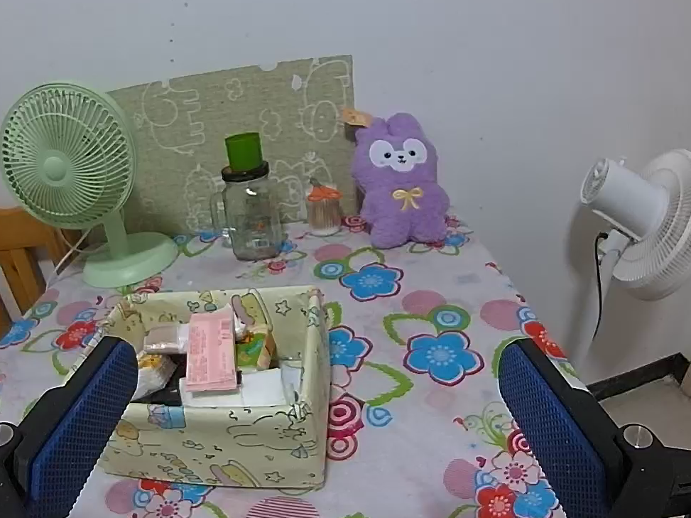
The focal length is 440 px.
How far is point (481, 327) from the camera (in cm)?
44.3
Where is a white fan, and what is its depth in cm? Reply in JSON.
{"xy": [665, 209], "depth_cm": 58.1}
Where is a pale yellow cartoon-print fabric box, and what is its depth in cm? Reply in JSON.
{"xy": [239, 446], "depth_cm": 26.4}
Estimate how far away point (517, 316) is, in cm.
45.2
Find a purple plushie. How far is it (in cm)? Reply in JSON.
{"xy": [397, 161], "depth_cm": 65.2}
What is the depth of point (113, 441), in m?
0.267
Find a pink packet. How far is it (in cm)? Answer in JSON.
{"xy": [211, 367], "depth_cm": 31.6}
